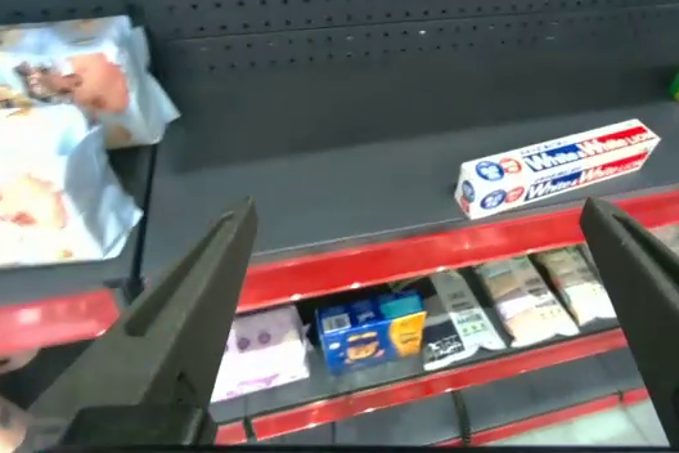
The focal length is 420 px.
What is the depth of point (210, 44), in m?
0.49
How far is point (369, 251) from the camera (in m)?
0.38
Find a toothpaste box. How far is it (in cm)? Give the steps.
Position in the image: (524, 175)
Opposite edges: (550, 141), (563, 190)
Size in the image = √((563 - 550)² + (190 - 141)²) = 51 px
True size ≈ 5.1 cm
Distance = focal length · true size / size in the image = 420 · 5.1 / 51 = 42.0 cm
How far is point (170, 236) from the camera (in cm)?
37.0
